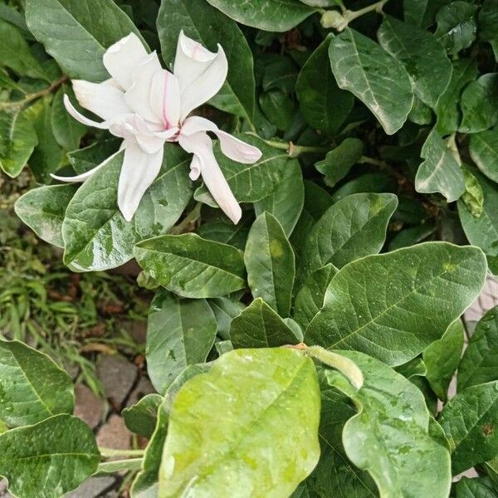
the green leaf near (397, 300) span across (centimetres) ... 5
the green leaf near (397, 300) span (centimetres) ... 9
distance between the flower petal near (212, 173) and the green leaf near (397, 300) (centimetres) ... 12
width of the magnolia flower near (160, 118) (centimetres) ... 11
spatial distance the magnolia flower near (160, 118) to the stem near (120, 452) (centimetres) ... 18
